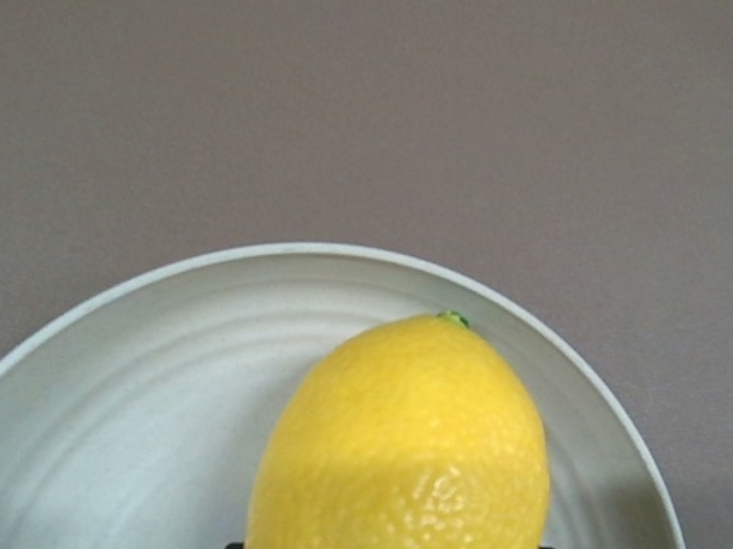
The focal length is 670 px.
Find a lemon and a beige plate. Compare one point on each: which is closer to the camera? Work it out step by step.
Lemon: at (400, 501), depth ~ 12.2 cm
Beige plate: at (81, 422), depth ~ 15.6 cm
Comparison: 12.2 < 15.6
Closer to the camera: lemon
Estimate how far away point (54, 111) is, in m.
0.18
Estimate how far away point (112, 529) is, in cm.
15.7
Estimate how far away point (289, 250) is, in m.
0.17
